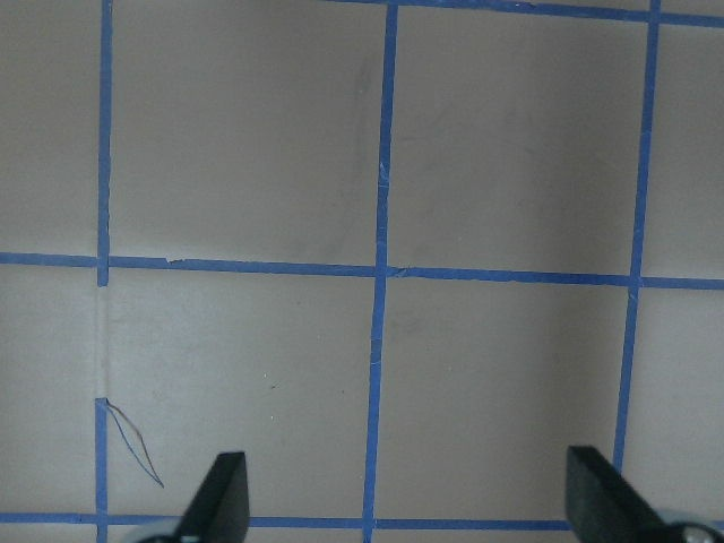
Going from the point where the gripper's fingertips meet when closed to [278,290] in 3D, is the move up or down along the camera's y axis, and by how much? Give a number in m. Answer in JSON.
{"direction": "up", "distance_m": 0.040}

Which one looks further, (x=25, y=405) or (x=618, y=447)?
(x=618, y=447)

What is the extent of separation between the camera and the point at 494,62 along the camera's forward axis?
467mm

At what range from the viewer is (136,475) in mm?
481

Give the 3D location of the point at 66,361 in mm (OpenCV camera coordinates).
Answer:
(-272, 84, 469)

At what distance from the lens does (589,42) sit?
470 millimetres

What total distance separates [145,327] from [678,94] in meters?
0.53

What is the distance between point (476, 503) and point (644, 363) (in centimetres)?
21.0

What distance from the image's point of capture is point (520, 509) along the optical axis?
50.6 centimetres

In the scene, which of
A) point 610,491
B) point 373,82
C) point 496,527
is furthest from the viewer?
point 496,527

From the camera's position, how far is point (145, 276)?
0.47m

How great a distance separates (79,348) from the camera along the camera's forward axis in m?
0.47

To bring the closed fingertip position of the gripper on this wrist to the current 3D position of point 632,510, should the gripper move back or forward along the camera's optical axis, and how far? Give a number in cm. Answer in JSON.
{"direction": "back", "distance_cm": 4.8}

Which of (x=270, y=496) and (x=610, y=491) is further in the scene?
(x=270, y=496)

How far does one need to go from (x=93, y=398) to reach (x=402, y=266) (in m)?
0.30

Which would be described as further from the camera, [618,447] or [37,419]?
[618,447]

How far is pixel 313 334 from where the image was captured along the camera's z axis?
0.48 metres

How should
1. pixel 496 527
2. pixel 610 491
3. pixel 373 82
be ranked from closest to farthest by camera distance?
pixel 610 491 → pixel 373 82 → pixel 496 527

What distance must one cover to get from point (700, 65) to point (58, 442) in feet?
2.24

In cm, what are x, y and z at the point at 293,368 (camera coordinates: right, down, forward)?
(-6.9, 9.2, 48.1)

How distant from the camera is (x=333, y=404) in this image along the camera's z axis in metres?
0.49

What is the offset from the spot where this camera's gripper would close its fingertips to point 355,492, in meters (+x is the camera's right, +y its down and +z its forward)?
(-0.023, 0.153, 0.335)

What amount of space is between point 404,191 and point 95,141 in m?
0.27

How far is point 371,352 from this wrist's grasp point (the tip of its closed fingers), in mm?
325

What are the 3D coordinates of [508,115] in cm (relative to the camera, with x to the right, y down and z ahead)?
(12.6, -13.7, 47.2)

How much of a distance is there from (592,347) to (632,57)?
0.27 meters

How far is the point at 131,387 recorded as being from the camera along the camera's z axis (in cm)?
47.4
